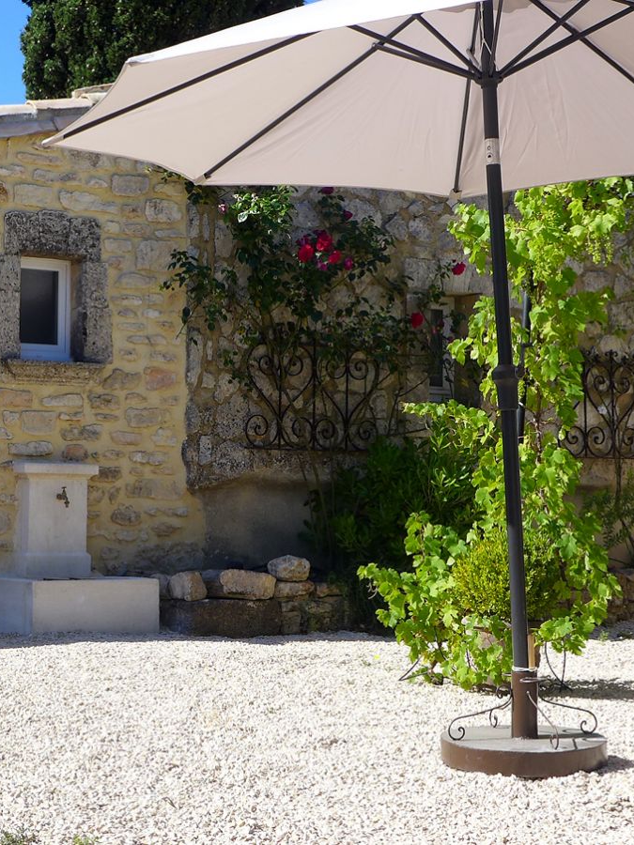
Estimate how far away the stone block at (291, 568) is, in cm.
696.5
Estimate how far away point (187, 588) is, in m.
6.781
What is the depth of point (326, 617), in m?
7.047
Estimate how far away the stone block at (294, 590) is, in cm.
697.3
